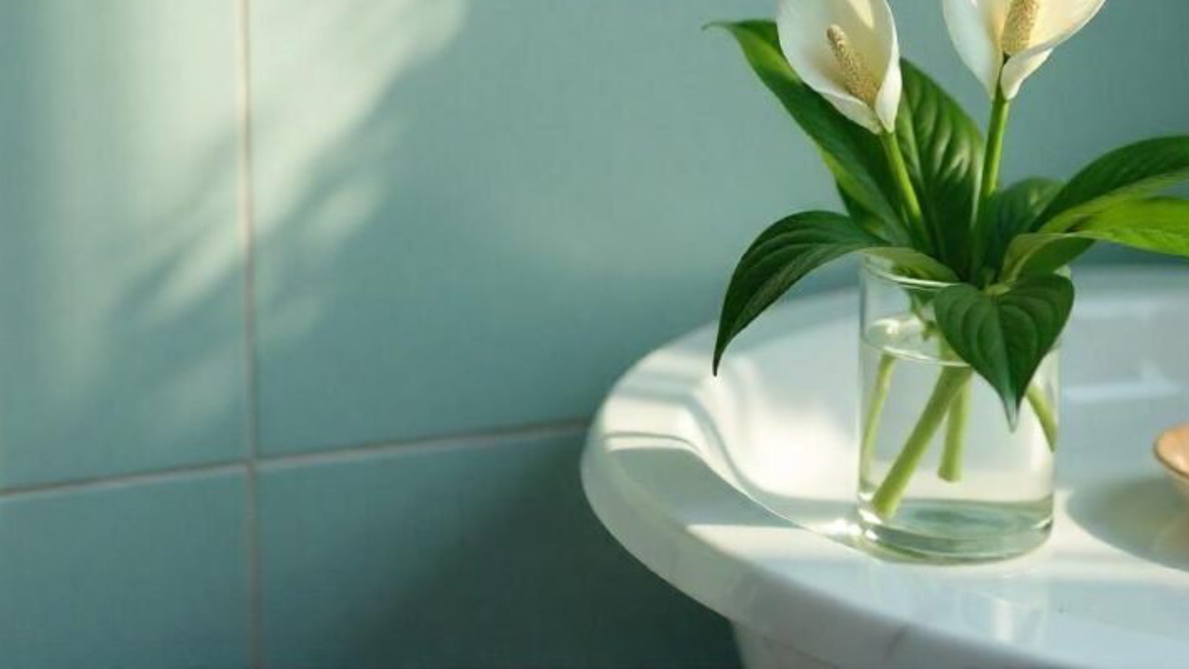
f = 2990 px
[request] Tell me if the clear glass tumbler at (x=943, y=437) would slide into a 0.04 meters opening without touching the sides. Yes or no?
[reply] no
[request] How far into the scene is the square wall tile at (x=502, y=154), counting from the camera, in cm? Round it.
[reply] 127
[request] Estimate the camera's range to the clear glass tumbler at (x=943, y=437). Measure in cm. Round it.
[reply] 109
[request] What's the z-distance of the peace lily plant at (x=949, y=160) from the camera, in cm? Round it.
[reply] 113
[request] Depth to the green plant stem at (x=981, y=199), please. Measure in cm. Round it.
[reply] 109
